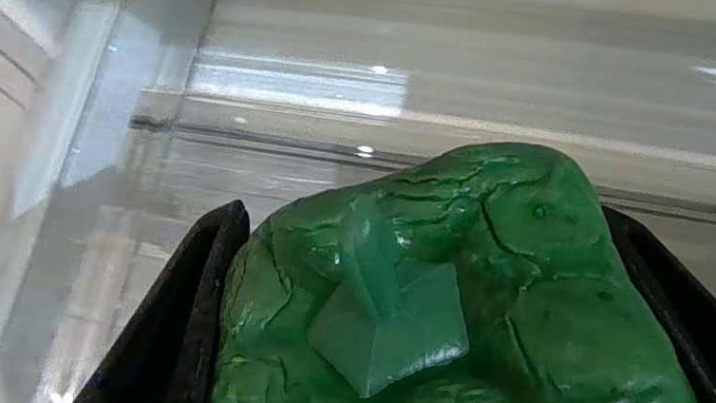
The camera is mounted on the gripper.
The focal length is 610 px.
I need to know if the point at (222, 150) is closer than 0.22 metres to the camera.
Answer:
No
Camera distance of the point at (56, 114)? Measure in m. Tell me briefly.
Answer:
The point at (56, 114) sits about 0.322 metres away.
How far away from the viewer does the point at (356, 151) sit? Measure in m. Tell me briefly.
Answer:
Around 0.357 metres.
